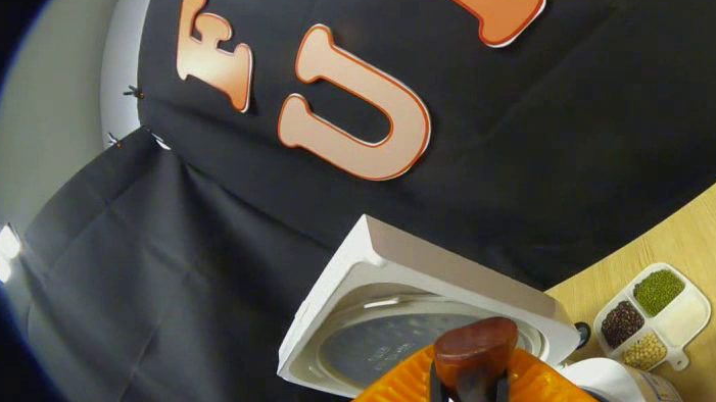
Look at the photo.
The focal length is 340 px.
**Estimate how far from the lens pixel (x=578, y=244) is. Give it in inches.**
21.4 inches

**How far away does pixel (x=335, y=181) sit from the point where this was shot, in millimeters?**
665 millimeters

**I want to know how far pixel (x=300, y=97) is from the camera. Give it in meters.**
0.559 meters

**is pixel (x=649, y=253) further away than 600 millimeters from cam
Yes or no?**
no

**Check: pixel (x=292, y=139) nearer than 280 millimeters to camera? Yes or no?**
no

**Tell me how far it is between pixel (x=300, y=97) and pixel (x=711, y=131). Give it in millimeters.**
697 millimeters

